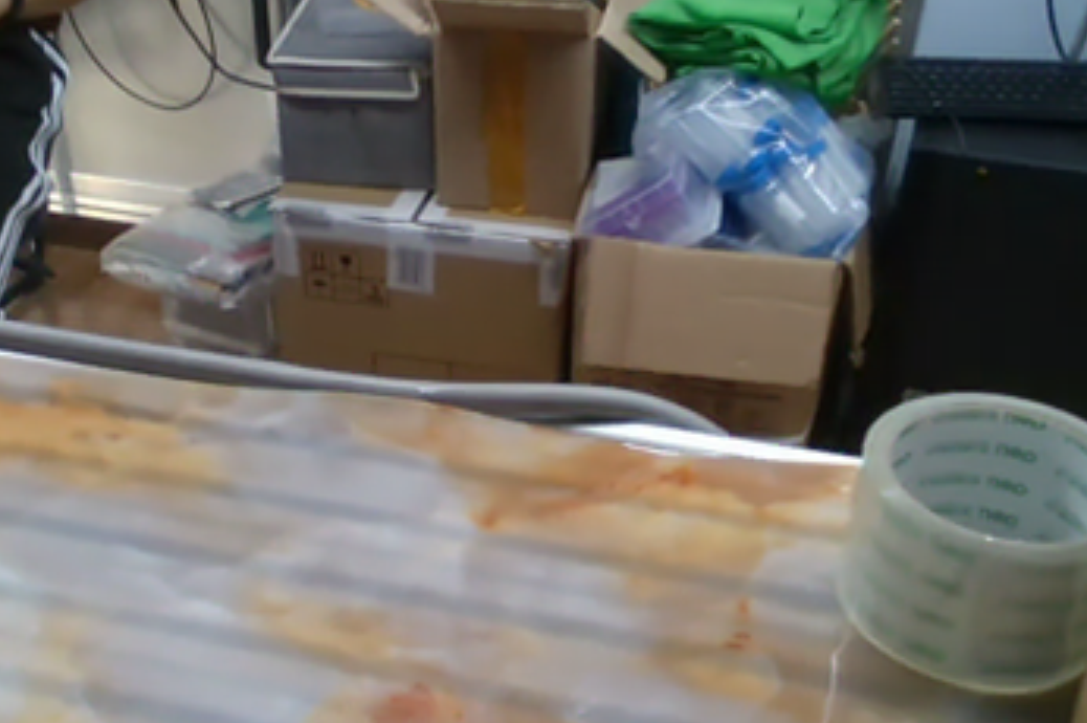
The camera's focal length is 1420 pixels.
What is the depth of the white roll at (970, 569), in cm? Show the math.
Actual size ≈ 10.9 cm
Edges: (937, 678), (1023, 402)
Size in the image = √((1023 - 937)² + (678 - 402)²) = 289 px
Distance from the camera = focal length · actual size / size in the image = 1420 · 10.9 / 289 = 53.6 cm
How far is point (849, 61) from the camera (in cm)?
163.8
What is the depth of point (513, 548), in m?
0.554
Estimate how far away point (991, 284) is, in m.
1.644
